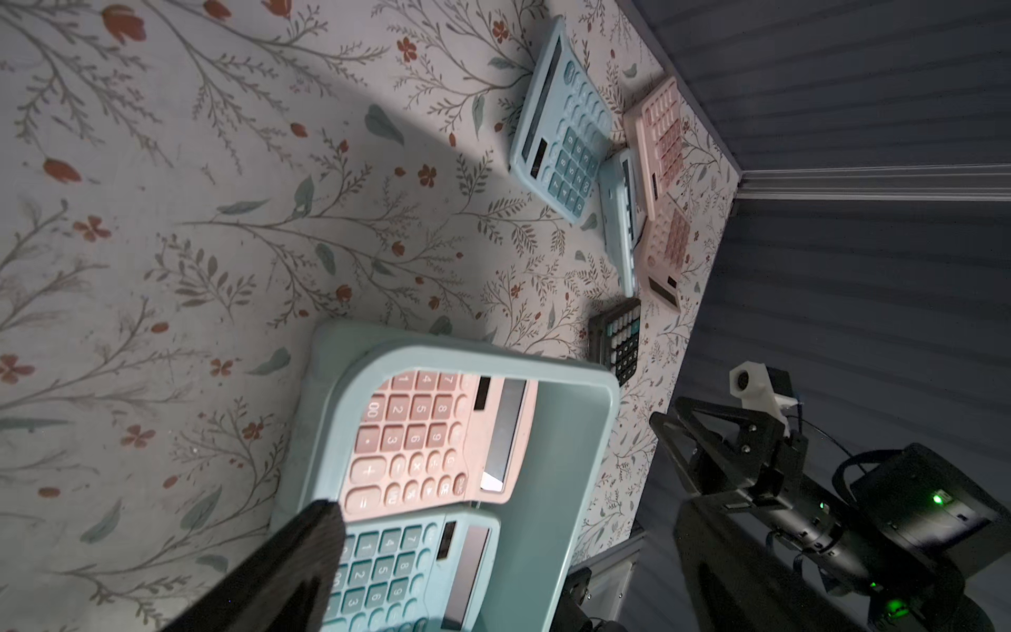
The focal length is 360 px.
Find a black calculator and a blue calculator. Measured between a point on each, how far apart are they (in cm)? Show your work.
Black calculator: at (616, 325), depth ≈ 47.5 cm
Blue calculator: at (623, 196), depth ≈ 33.2 cm
Difference in the image plane ≈ 12.4 cm
Depth difference = 47.5 - 33.2 = 14.3 cm
Total distance = sqrt(difference in the image plane^2 + depth difference^2) = sqrt(12.4^2 + 14.3^2) = 18.9 cm
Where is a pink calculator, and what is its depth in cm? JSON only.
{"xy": [651, 119], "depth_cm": 41.4}
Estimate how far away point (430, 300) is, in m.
0.317
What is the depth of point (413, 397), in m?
0.253
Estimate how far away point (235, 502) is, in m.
0.255
